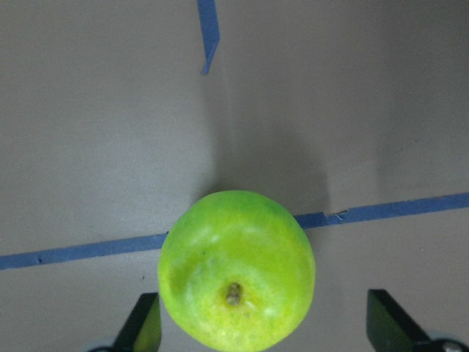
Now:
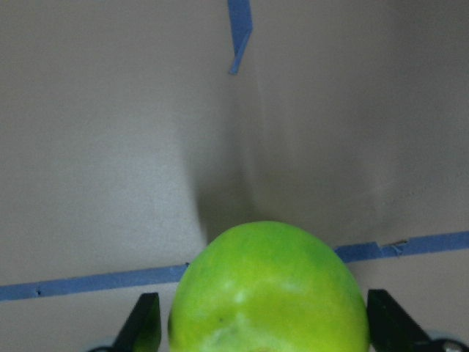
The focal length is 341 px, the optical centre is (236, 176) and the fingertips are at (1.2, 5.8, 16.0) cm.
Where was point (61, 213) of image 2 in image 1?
[60, 190]
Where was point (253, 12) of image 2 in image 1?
[220, 25]
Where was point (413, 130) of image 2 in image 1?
[349, 120]
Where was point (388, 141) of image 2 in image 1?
[330, 129]
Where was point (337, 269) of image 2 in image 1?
[290, 218]
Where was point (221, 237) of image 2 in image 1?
[200, 200]
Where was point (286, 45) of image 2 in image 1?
[246, 52]
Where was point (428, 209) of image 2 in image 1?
[363, 184]
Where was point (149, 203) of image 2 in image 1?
[136, 181]
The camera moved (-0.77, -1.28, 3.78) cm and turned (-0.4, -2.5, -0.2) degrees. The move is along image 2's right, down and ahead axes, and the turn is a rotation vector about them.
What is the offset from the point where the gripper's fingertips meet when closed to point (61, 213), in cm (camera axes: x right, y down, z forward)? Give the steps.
Same point in image 1: (60, 190)
Lens distortion: small
Without the rotation = (60, 190) rotated by (0.4, 2.5, 0.2) degrees = (78, 187)
Shift in y = 187 - 213 = -26 px
Pixels from centre = 187 - 176 = 11 px
Depth = (focal length · move down - pixels from centre · move ahead) / shift = (341 · (-1.28) - 11 · 3.78) / (-26) = (-436.48 - 41.58) / (-26) = -478.06 / (-26) = 18.4 cm
Right of the camera = (x - centre x) · depth / focal length = (61 - 236) · 18.4 / 341 = -9.4 cm
Down from the camera = (y - centre y) · depth / focal length = (213 - 176) · 18.4 / 341 = 2.0 cm
From the fingertips = (right, down, depth) - fingertips = (-9.4, 2.0, 18.4) - (1.2, 5.8, 16.0) = (-10.6, -3.8, 2.4) cm
Would closing now pinch that exact spot? no
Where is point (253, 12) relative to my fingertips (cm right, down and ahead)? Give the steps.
Same point in image 1: (220, 25)
Lens distortion: small
Without the rotation = (220, 25) rotated by (0.4, 2.5, 0.2) degrees = (235, 22)
Shift in x = 235 - 253 = -18 px
Pixels from centre = 235 - 236 = -1 px
Depth = (focal length · move right - pixels from centre · move ahead) / shift = (341 · (-0.77) - (-1) · 3.78) / (-18) = (-262.57 - (-3.78)) / (-18) = -258.79 / (-18) = 14.4 cm
Right of the camera = (x - centre x) · depth / focal length = (253 - 236) · 14.4 / 341 = 0.7 cm
Down from the camera = (y - centre y) · depth / focal length = (12 - 176) · 14.4 / 341 = -6.9 cm
From the fingertips = (right, down, depth) - fingertips = (0.7, -6.9, 14.4) - (1.2, 5.8, 16.0) = (-0.5, -12.7, -1.6) cm
Would closing now pinch that exact spot? no
